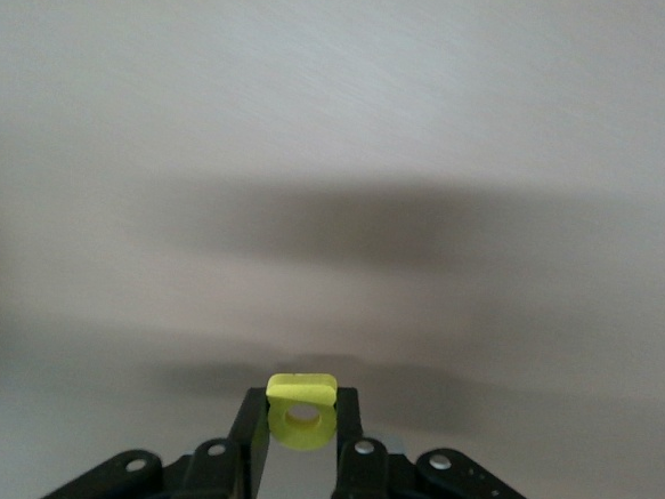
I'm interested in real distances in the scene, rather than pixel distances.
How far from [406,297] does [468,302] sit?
0.079ft

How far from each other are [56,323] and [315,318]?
114mm

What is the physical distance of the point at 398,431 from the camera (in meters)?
0.190

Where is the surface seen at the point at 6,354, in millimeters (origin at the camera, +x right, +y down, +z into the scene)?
(-147, 47, 196)

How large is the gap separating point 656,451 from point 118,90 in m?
0.258

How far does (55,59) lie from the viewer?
0.538ft

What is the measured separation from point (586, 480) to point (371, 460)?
0.432 ft

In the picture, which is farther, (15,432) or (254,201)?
(15,432)

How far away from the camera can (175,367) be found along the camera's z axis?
19.1 cm

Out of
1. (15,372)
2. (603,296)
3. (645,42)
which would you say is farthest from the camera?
(15,372)

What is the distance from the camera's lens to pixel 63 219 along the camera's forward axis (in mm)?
179

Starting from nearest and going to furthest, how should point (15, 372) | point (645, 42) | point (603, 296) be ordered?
point (645, 42) < point (603, 296) < point (15, 372)

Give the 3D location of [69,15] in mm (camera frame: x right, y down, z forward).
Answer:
(-97, -86, 160)

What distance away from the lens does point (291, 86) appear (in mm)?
159

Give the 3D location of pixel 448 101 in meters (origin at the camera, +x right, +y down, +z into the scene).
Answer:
(0.041, -0.053, 0.156)

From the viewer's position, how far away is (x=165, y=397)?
0.640 feet

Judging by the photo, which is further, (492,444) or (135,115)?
(492,444)

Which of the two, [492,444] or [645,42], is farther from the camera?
[492,444]

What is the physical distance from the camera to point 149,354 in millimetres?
190

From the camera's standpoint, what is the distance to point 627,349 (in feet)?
0.567

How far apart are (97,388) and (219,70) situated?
14.8cm

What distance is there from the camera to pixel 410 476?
0.112 m

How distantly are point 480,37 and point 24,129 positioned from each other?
0.576ft
